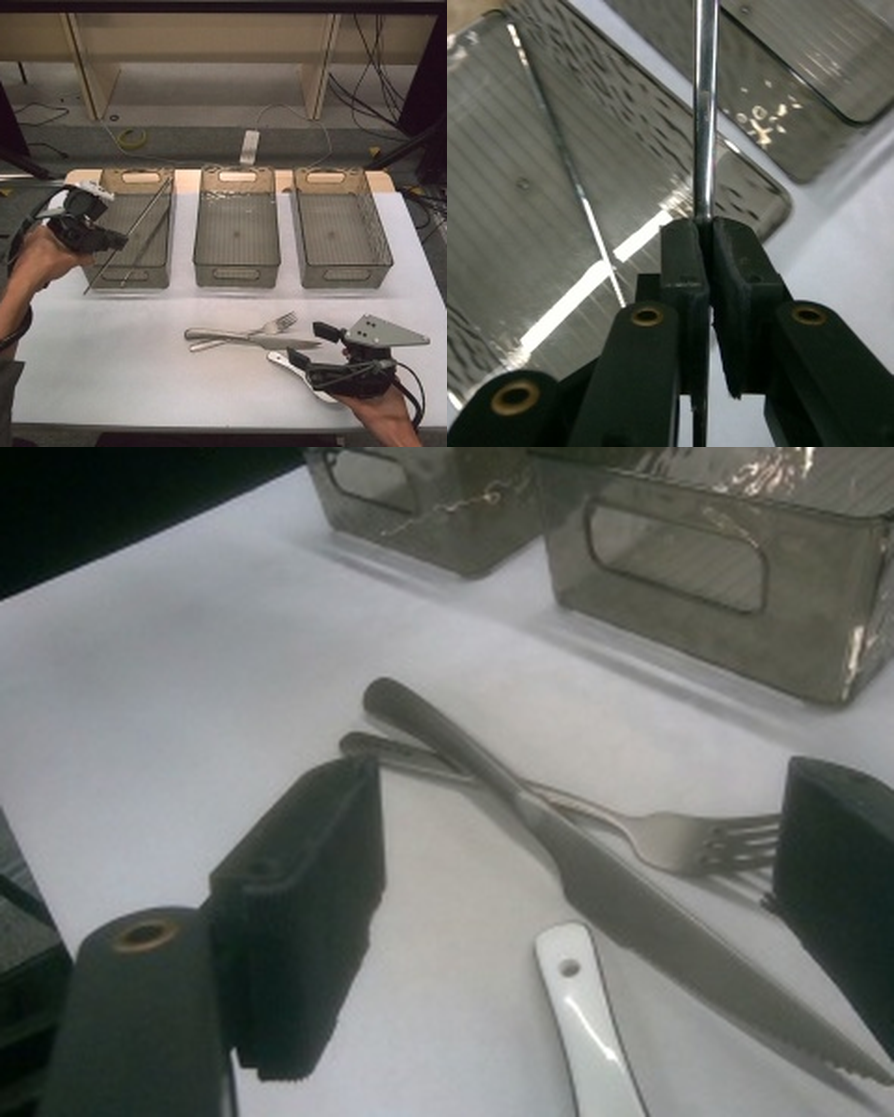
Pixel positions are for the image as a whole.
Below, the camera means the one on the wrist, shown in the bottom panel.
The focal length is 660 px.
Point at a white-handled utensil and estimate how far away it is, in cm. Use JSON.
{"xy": [577, 1006], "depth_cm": 17.5}
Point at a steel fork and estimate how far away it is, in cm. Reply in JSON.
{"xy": [668, 834], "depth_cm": 22.0}
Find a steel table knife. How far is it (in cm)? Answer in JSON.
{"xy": [592, 875], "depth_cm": 21.3}
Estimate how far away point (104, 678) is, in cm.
35.7
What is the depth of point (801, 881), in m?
0.10
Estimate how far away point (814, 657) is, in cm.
23.3
